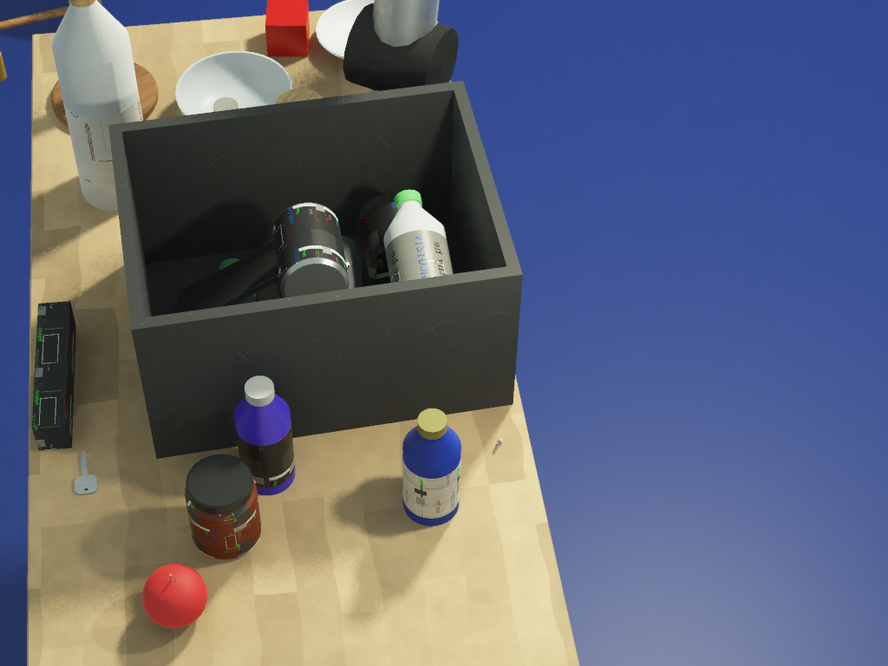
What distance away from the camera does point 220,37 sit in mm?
2327

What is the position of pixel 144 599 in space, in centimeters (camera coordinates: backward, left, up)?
(-171.9, 29.9, -26.7)

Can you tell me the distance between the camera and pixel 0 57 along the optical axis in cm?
206.4

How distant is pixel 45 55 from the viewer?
229.9 centimetres

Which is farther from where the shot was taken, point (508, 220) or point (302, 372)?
point (508, 220)

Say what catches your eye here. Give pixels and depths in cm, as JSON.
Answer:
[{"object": "cube", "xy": [287, 28], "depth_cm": 226.6}, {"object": "can", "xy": [310, 251], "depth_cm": 182.9}]

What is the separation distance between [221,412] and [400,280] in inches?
9.36

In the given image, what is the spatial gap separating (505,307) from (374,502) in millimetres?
255

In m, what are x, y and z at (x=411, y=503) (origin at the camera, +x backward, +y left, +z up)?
(-1.811, 0.034, -0.179)

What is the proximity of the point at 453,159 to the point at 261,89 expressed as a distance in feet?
1.17

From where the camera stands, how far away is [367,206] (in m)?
1.99

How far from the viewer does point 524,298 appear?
128.67 inches

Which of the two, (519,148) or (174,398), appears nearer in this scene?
(174,398)

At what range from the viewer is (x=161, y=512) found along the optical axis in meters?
1.84

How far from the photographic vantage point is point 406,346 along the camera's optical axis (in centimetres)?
181.8

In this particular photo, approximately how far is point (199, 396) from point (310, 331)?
5.74 inches

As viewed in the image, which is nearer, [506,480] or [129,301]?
[129,301]

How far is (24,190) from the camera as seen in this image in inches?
135.14
